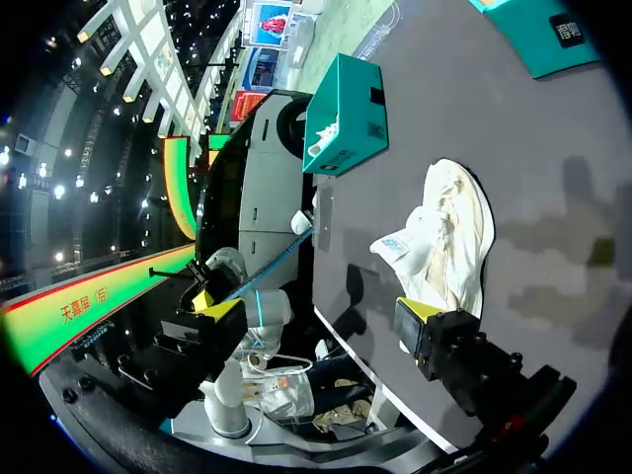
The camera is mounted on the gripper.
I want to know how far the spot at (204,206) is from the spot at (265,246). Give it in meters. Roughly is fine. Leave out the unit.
1.0

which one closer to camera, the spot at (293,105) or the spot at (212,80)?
spot at (293,105)

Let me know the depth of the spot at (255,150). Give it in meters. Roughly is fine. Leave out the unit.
2.6

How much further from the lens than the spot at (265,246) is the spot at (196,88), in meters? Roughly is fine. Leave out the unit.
3.0

